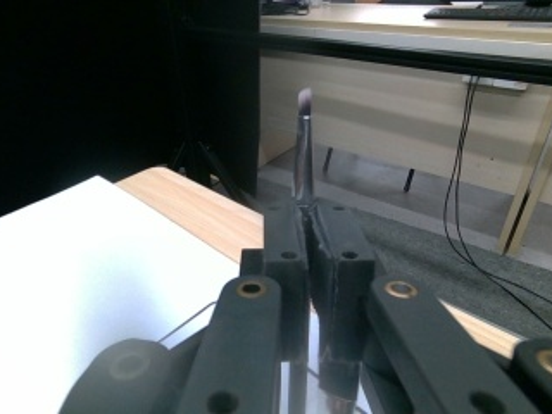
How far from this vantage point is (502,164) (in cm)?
121.6

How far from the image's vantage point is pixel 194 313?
0.334m

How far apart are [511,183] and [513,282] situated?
33.0 cm

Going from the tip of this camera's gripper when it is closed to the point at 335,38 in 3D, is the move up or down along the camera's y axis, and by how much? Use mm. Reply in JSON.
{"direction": "up", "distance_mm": 456}

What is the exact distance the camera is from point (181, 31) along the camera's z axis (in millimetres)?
1273

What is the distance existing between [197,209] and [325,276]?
448 mm

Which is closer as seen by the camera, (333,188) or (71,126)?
(71,126)

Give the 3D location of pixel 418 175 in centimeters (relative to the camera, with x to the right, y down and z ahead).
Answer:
(69.8, -15.7, 184.9)

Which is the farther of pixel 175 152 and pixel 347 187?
pixel 347 187

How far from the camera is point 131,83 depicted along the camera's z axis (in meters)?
1.221

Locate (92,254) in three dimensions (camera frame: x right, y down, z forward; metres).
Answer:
(-0.202, 0.052, 0.408)

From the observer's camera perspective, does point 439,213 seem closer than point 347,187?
Yes

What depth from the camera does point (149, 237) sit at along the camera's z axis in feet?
1.406

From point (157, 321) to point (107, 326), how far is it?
44 mm

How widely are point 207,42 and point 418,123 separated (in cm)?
77.0

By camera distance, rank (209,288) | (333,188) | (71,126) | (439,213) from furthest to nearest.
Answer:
(333,188) > (439,213) > (71,126) > (209,288)

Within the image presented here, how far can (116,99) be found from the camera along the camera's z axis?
47.11 inches

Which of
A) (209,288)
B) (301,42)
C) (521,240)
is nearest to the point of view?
(209,288)

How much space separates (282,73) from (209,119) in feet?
1.245

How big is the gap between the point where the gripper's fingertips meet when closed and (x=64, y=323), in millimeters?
307

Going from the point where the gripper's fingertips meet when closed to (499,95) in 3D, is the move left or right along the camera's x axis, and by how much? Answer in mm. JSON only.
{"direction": "right", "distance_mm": 660}

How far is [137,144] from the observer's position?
1324 millimetres

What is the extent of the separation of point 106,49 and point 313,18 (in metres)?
0.735

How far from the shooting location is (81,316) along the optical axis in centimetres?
33.6

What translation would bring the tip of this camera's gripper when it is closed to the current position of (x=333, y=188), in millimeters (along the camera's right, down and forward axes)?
(270, -94, 1700)

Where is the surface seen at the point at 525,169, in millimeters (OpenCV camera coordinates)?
(784, -117, 1184)

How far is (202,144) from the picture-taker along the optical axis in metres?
1.515
